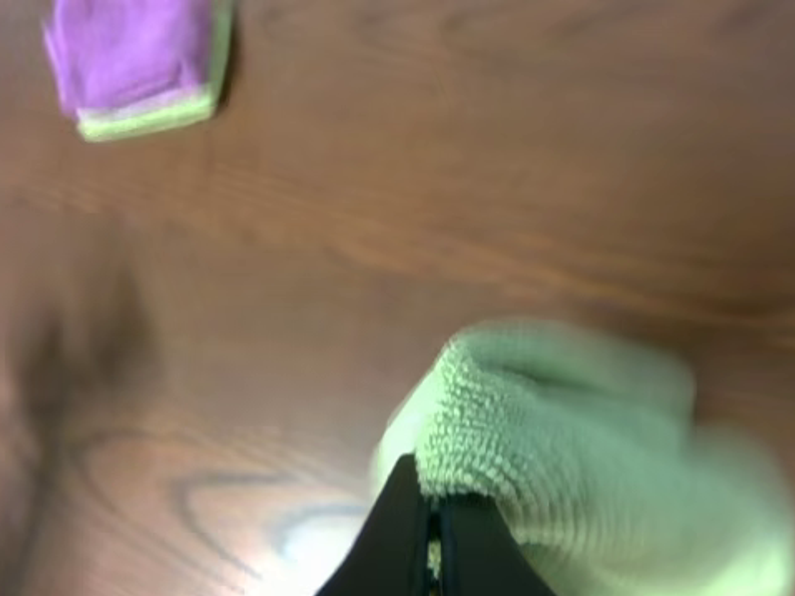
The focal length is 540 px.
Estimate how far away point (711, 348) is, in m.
0.375
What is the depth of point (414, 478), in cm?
8.4
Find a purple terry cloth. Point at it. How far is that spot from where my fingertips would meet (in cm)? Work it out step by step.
Where the fingertips would meet: at (424, 495), depth ≈ 9.5 cm
Purple terry cloth: at (128, 47), depth ≈ 51.1 cm
Ahead = object depth − fingertip depth = 51.1 − 9.5 = 41.6 cm
Right of the fingertips ≈ -28.3 cm
Down from the fingertips ≈ -27.4 cm
Distance = √(ahead² + right² + down²) = √(41.6² + (-28.3)² + (-27.4)²) = 57.3 cm
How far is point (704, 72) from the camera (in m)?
0.435
